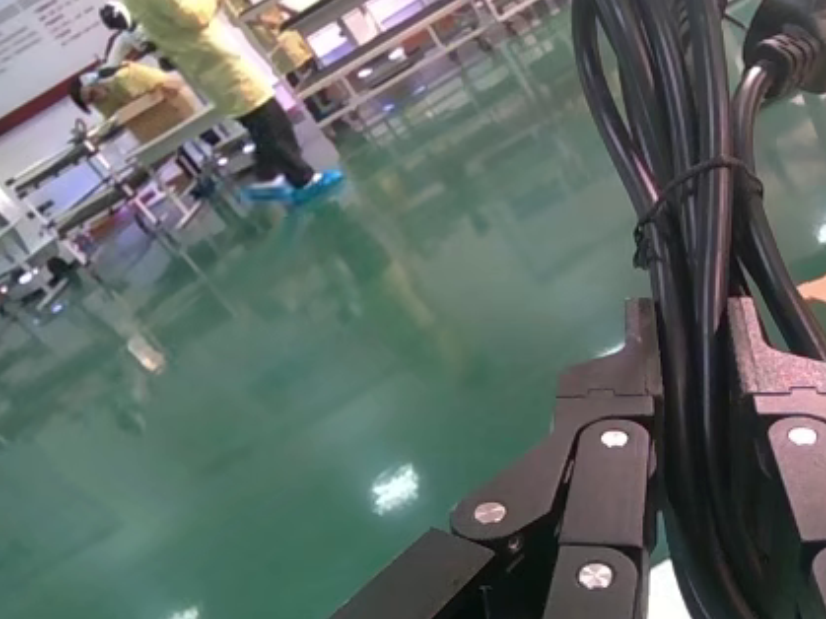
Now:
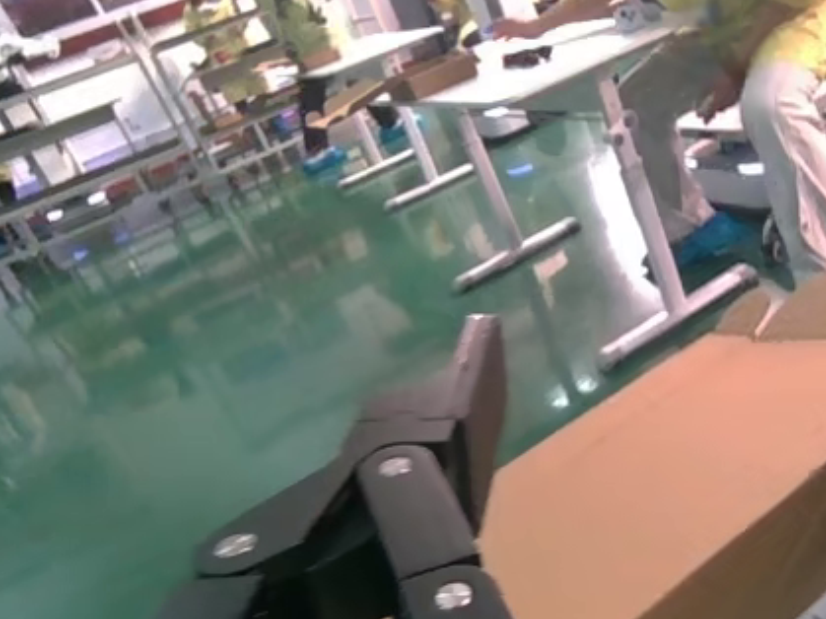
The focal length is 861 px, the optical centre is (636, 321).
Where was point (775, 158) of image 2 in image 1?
out of view
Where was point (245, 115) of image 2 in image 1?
out of view
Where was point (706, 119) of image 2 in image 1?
out of view
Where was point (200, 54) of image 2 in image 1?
out of view
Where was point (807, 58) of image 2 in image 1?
out of view
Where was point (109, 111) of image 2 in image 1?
out of view
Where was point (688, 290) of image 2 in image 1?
out of view
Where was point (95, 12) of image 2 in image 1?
out of view
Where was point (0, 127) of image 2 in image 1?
out of view
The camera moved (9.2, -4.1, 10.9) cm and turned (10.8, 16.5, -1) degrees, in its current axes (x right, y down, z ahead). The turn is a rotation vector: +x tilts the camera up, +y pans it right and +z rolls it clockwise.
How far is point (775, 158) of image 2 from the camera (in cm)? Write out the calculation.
Same point in image 1: out of view, so can't triangulate
Estimated depth ≈ 178.6 cm
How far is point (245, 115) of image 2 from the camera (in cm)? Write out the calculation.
Same point in image 1: out of view, so can't triangulate
Estimated depth ≈ 526.3 cm
